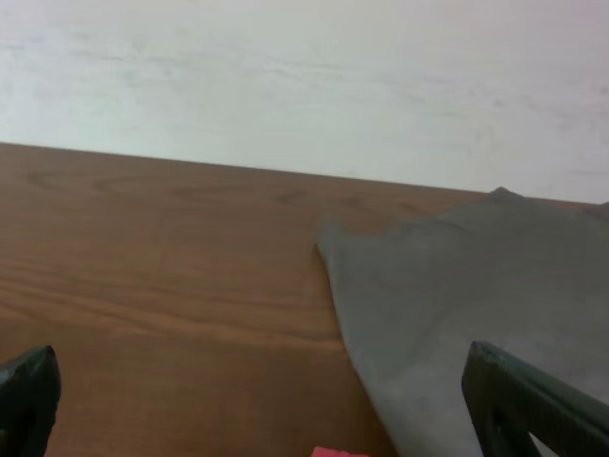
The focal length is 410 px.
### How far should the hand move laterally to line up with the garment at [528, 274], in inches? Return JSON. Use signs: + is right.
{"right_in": 10.2}

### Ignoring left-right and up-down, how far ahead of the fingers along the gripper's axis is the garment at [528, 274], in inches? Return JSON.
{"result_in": 10.5}

